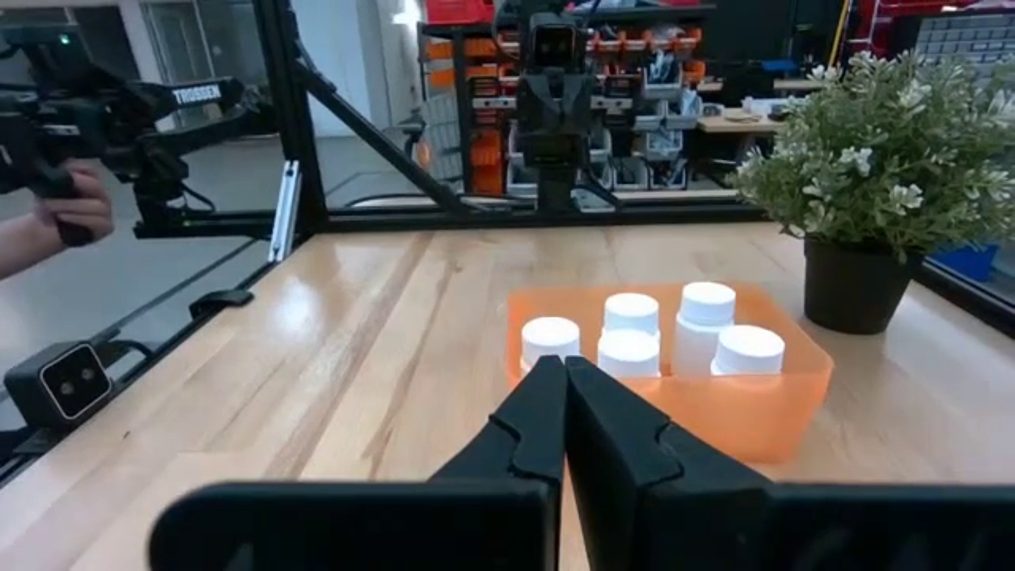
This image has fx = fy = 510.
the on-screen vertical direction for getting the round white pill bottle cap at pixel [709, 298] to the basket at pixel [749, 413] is down
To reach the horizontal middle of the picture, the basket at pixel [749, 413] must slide left.
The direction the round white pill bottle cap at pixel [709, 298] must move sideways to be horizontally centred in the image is left.
